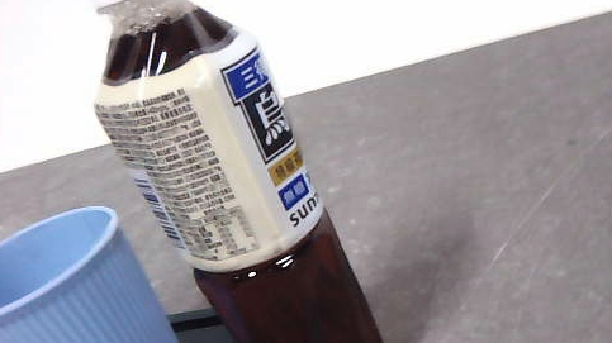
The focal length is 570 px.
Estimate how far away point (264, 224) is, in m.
0.200
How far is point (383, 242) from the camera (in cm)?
38.1
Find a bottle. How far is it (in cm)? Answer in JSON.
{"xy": [190, 113], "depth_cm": 17.5}
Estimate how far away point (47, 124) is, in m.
0.768
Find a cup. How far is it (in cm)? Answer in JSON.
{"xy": [58, 309], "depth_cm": 22.5}
